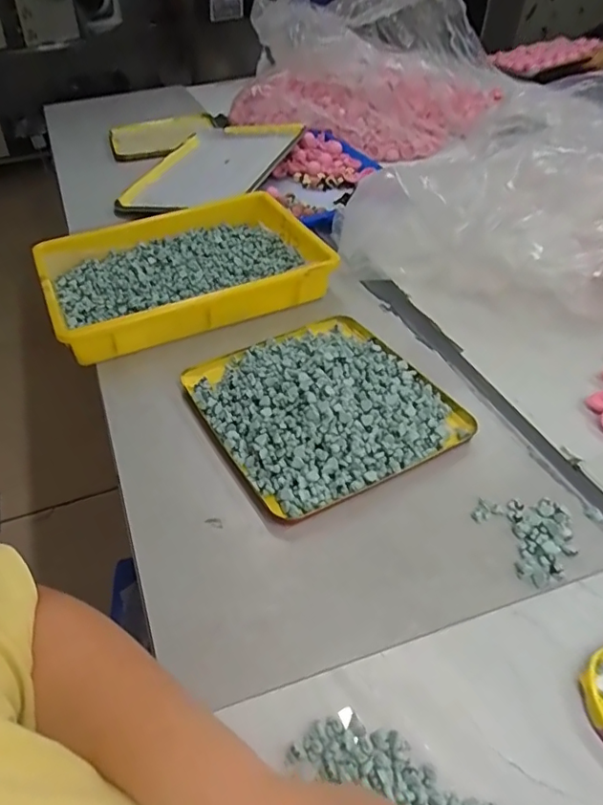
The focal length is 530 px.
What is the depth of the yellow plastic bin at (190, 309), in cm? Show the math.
Endpoints: (49, 321), (327, 244)
True size ~ 40.9 cm
Size in the image = sqrt((327 - 49)**2 + (321 - 244)**2) = 288 px
Distance = focal length * true size / size in the image = 530 * 40.9 / 288 = 75.3 cm
